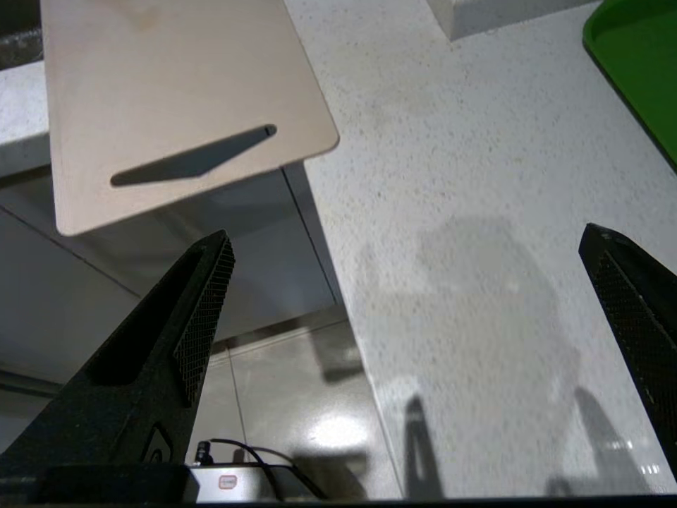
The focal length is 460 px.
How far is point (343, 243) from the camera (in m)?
0.359
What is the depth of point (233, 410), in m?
1.109
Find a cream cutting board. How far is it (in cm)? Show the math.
Pixel: (188, 108)
Edges: (49, 118), (323, 99)
Size in the image = √((323 - 49)² + (118 - 99)²) = 275 px
Actual size ≈ 26.0 cm
Depth = focal length × actual size / size in the image = 460 × 26.0 / 275 = 43.5 cm
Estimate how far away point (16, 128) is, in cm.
42.6
